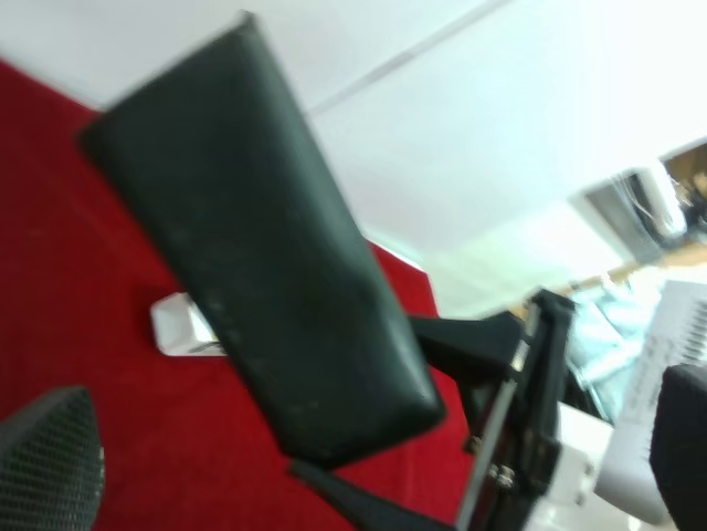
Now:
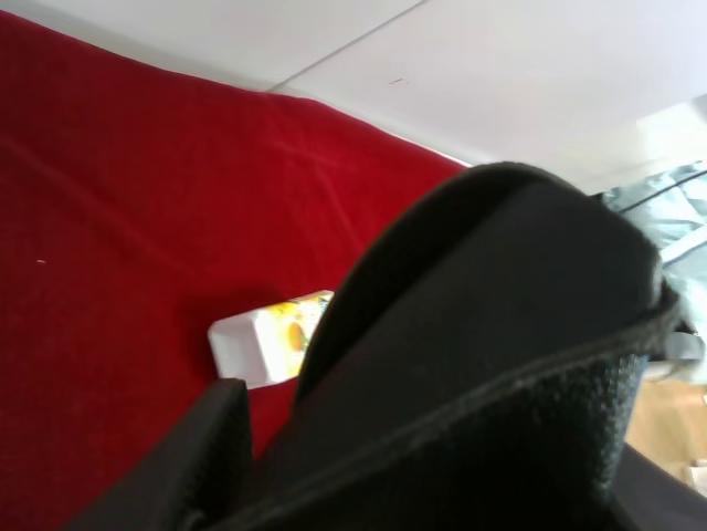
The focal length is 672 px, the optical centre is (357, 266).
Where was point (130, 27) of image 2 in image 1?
[91, 102]
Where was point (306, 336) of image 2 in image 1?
hidden
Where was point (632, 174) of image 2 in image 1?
[531, 277]
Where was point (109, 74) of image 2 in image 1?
[73, 130]
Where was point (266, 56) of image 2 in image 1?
hidden
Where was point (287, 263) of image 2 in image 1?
hidden
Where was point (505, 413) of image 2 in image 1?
on the gripper
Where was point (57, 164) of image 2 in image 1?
[31, 179]
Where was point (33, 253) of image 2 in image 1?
[9, 232]
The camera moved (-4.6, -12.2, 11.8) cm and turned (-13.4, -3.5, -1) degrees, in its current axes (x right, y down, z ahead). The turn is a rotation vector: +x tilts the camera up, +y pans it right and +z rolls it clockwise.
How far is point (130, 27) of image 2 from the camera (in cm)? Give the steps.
In image 1: (91, 102)
Lens distortion: small
Without the rotation = (91, 102) rotated by (13.4, 3.5, 1) degrees = (120, -77)
Parallax in y = -77 - 27 = -104 px
Pixels from centre = -77 - 266 = -343 px
Depth = (focal length * move down - pixels from centre * move ahead) / parallax = (672 * (-12.2) - (-343) * 11.8) / (-104) = (-8198.4 - (-4047.4)) / (-104) = -4151 / (-104) = 39.9 cm
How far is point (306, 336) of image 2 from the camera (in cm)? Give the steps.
In image 1: hidden, so can't triangulate
Depth: about 39.6 cm
